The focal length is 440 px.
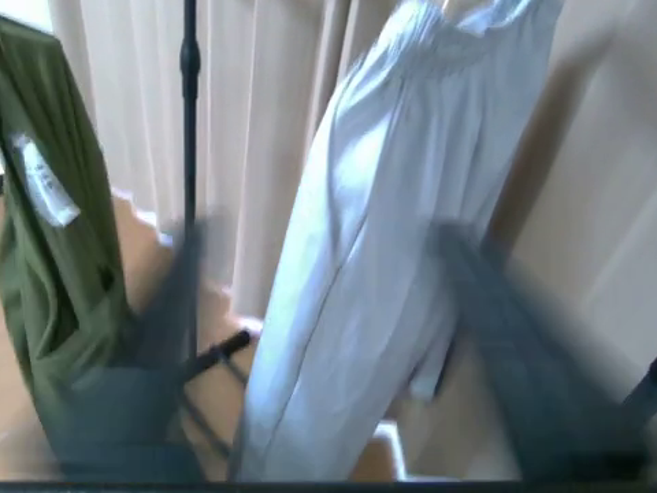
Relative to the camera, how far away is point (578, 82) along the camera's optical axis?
0.538 metres

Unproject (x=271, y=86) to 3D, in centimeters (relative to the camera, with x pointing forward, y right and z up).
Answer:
(80.4, -10.5, 29.1)

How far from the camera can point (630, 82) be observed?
0.511 metres

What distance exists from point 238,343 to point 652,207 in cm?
97.2

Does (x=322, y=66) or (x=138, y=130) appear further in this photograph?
(x=138, y=130)

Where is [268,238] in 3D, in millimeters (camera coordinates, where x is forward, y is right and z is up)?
(1040, -142, 18)

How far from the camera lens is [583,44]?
517mm

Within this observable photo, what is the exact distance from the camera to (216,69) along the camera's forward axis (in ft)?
3.021

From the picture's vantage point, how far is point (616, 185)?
56.8cm

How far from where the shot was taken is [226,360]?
46.25 inches

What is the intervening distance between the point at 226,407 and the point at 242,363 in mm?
139

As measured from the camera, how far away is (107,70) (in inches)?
43.86

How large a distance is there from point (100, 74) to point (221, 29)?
1.578 feet

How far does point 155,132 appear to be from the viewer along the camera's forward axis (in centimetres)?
111.6

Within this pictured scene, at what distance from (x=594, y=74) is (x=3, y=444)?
4.273 feet

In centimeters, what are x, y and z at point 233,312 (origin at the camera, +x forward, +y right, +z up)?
(131.7, -28.7, -19.9)

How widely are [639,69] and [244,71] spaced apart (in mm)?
680

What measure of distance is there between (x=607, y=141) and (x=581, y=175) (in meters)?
0.051

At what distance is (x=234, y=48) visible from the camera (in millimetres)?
889
